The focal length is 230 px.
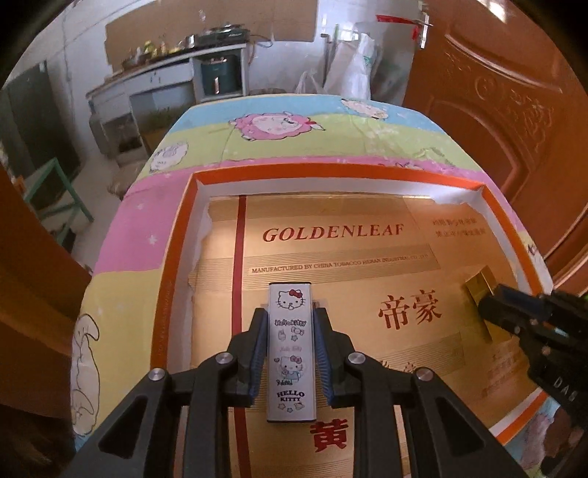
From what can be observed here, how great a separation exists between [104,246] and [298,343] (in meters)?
0.189

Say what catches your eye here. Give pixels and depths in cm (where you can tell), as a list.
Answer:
- white Hello Kitty lighter (290, 353): 10.5 cm
- orange-rimmed box tray (175, 257): 12.5 cm
- green stool (74, 194)

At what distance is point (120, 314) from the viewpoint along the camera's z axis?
122 millimetres

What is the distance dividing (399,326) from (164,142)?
359 millimetres

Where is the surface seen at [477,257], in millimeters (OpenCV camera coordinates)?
(167, 1, 152)

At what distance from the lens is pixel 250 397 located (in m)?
0.068

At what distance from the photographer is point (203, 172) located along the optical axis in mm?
158

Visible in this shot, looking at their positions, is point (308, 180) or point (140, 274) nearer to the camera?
point (140, 274)

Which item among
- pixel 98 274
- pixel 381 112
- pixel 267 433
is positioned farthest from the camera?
pixel 381 112

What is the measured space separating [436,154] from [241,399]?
371 mm

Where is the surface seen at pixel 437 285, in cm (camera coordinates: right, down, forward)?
(10.7, 2.1, 13.9)

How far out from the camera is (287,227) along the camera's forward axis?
0.165 metres

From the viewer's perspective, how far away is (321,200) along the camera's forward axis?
18.2cm

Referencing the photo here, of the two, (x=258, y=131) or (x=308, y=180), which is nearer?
(x=308, y=180)

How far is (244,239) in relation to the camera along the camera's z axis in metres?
0.158

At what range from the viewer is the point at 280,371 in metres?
0.100

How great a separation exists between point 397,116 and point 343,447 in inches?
19.21

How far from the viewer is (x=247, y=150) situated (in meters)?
0.235
